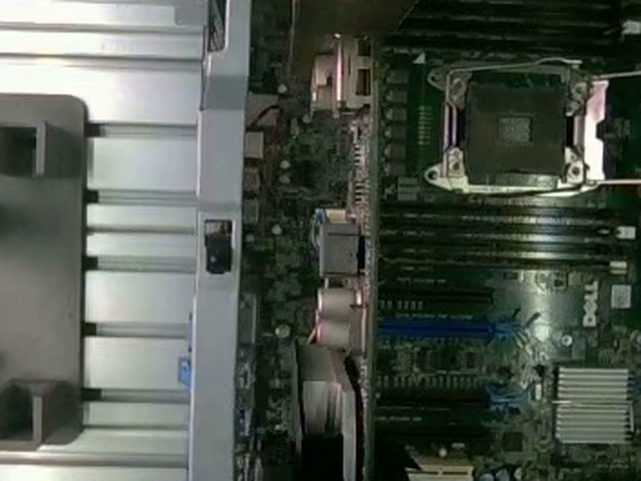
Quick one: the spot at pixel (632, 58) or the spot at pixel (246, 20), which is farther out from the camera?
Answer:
The spot at pixel (632, 58).
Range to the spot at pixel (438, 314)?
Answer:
~0.415 m.
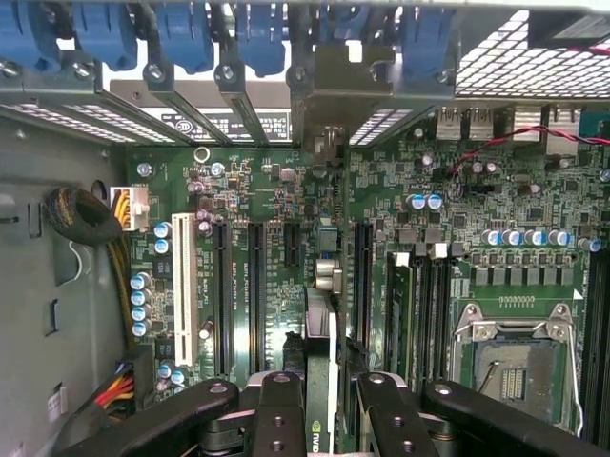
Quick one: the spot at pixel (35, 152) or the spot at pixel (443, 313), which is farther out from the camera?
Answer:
The spot at pixel (443, 313).
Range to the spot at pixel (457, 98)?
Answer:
~0.181 m.
